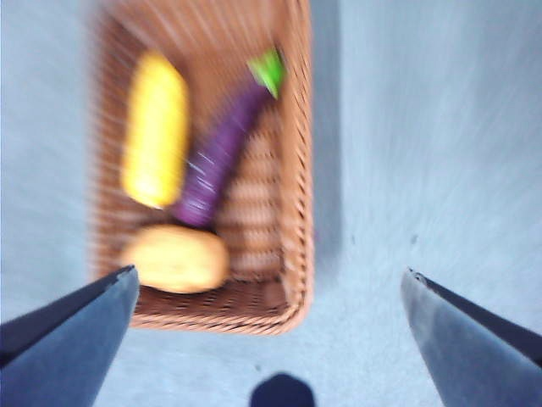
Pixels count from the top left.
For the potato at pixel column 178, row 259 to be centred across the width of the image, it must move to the right.
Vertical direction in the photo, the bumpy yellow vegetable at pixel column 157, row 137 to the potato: down.
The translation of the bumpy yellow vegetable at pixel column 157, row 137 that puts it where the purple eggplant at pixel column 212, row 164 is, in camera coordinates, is 50 millimeters right, 25 millimeters down and 13 millimeters back.
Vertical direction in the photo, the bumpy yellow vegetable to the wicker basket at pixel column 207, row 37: up.
